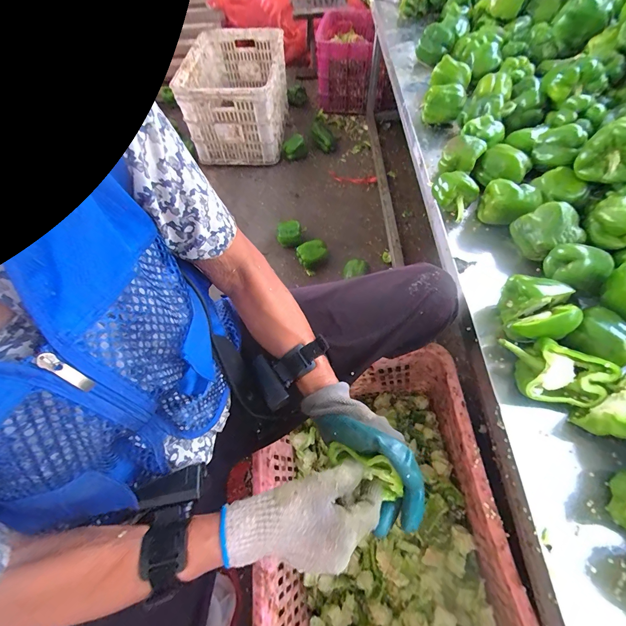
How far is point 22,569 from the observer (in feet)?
0.75

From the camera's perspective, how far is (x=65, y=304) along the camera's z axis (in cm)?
19.2

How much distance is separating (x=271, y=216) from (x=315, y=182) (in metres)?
0.21

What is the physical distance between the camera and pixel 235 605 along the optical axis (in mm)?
597

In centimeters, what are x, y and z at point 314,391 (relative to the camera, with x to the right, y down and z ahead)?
(0.2, 9.5, 36.6)

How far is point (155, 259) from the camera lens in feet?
0.90

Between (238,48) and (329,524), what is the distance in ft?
4.88

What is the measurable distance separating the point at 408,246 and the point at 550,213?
554mm

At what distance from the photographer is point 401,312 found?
15.91 inches

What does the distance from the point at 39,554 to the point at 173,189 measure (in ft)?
1.06

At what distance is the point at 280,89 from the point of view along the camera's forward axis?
1130 millimetres

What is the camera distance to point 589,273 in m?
0.41

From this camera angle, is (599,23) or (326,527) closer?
(326,527)

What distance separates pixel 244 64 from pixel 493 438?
1.47 m

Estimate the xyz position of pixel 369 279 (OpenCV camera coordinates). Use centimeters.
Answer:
(8.1, -4.8, 43.3)

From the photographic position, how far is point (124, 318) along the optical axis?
0.26 m

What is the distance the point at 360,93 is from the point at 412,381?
113.7 centimetres

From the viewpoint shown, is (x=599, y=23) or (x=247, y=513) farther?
(x=599, y=23)

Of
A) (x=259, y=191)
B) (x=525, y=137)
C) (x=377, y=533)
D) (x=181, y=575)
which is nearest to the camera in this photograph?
(x=181, y=575)

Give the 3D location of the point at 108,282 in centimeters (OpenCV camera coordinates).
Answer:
(-14.3, -2.2, 21.2)

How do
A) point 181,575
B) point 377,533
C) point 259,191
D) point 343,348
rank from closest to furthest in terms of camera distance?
point 181,575 → point 377,533 → point 343,348 → point 259,191

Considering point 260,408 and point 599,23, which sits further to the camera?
point 599,23

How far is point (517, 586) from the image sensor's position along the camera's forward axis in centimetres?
35.3
